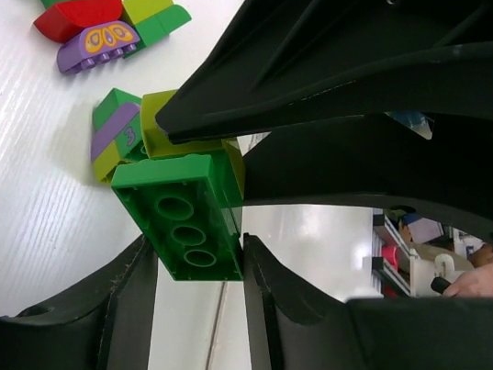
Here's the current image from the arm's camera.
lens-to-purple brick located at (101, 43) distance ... 26 centimetres.
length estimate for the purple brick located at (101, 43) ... 7 centimetres.
